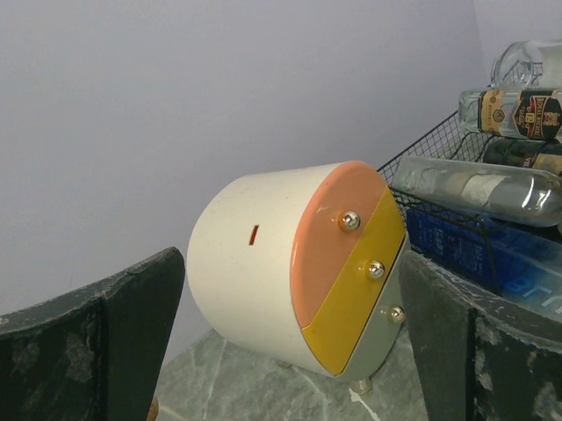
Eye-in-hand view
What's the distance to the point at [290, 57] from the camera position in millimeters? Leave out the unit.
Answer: 608
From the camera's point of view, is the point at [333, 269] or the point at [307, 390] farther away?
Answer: point at [307, 390]
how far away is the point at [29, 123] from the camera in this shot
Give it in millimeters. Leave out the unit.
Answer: 495
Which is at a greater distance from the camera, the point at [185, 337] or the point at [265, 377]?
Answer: point at [185, 337]
